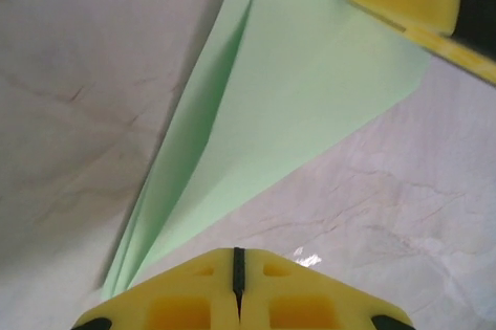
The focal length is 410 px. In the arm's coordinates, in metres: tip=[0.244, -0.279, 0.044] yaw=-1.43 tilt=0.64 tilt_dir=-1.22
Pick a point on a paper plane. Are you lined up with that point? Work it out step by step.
Paper plane: pixel (296, 73)
Spot straight below the gripper: (179, 218)
Gap right in the picture ≈ 0.039 m
Gap up in the picture ≈ 0.035 m
Picture right, in the arm's axes = (cos(yaw), sin(yaw)) = (cos(-1.43), sin(-1.43)) = (0.140, -0.990)
Picture up, in the arm's axes = (-sin(yaw), cos(yaw)) = (0.990, 0.140)
Move = gap right * picture right + gap up * picture up = 0.039 * (0.140, -0.990) + 0.035 * (0.990, 0.140) = (0.040, -0.034) m
New position = tip + move = (0.244, -0.279) + (0.040, -0.034) = (0.284, -0.313) m
Length of the move = sqrt(0.040^2 + (-0.034)^2) = 0.052 m
Lined up (within 0.02 m)? 0.052 >= 0.02, so no
